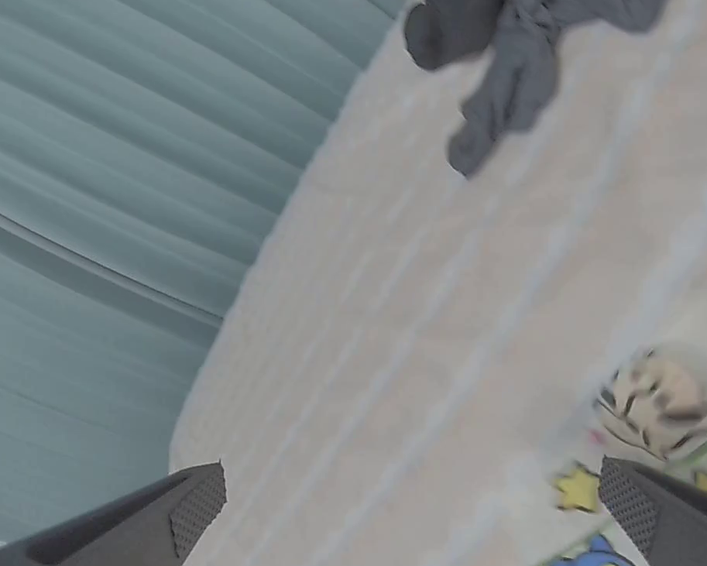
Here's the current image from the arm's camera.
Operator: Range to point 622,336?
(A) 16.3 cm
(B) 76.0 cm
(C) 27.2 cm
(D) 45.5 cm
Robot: A
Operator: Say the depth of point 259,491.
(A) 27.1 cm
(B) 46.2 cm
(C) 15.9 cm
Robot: B
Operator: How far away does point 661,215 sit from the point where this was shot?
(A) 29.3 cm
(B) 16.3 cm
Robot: B
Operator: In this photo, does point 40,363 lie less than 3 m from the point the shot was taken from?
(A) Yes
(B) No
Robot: A
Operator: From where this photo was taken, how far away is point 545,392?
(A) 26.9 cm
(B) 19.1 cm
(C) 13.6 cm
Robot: B
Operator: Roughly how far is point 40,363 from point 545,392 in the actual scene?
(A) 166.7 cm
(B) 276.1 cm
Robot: A
